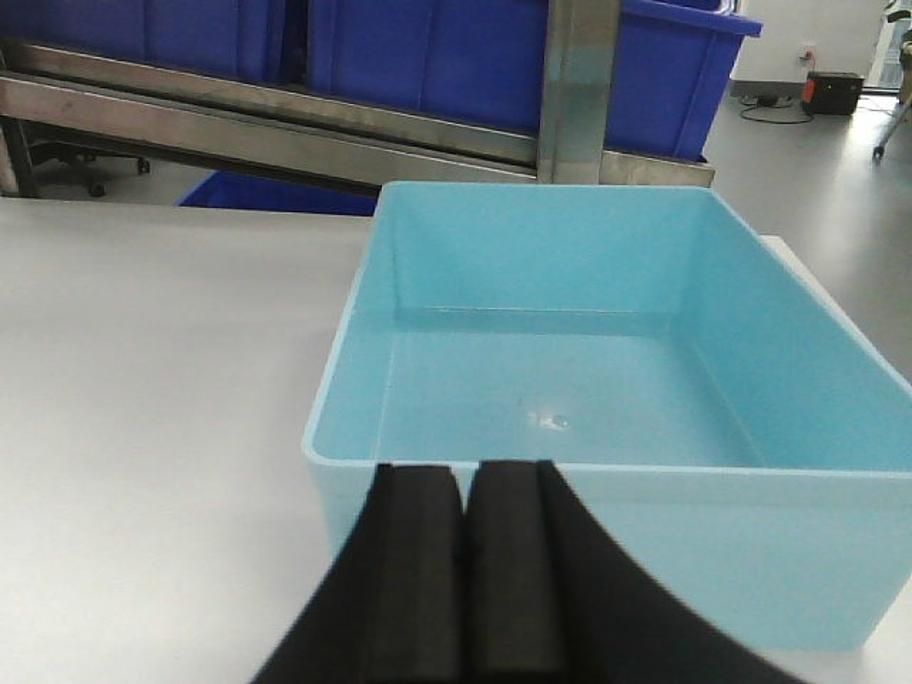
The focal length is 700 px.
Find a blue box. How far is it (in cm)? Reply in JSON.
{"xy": [238, 39], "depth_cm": 70.4}
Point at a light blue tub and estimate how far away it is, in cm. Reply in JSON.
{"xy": [616, 334], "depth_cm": 50.9}
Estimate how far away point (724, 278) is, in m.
0.45
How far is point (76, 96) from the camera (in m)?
0.69
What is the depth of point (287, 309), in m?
0.52
